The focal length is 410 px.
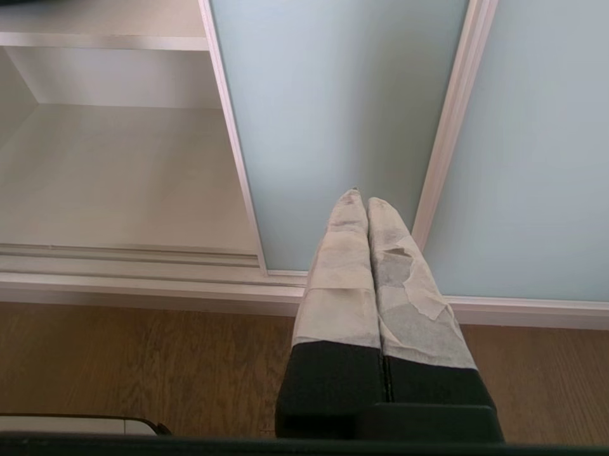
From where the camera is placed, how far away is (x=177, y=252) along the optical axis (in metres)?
0.86

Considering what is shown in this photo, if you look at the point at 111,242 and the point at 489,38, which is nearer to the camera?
the point at 489,38

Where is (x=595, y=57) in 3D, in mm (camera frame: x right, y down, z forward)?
(288, -170, 385)

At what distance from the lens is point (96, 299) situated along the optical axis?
33.75 inches

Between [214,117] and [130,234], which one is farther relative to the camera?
[214,117]

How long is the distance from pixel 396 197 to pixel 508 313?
0.39m

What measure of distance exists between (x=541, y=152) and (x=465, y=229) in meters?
0.16

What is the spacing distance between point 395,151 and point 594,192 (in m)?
0.27

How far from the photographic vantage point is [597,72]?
39.8 cm

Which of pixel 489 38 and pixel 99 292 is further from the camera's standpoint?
pixel 99 292

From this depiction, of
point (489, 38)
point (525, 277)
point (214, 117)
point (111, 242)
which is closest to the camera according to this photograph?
point (489, 38)

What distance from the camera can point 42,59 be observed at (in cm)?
109.4

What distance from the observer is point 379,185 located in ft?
1.93

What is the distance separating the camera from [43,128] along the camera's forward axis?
113.2cm

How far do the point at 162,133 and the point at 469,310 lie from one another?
879 millimetres

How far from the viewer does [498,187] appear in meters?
0.53

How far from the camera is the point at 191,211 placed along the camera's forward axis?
929 millimetres

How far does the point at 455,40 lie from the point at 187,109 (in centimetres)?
91.5

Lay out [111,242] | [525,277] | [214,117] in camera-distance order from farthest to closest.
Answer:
1. [214,117]
2. [111,242]
3. [525,277]

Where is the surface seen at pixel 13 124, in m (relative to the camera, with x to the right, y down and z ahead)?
(-0.769, -0.274, 1.113)

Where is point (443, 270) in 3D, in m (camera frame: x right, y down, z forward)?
(0.241, 0.074, 0.692)

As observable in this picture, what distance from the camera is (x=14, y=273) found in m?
0.85

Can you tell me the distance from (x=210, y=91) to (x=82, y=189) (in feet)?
1.36
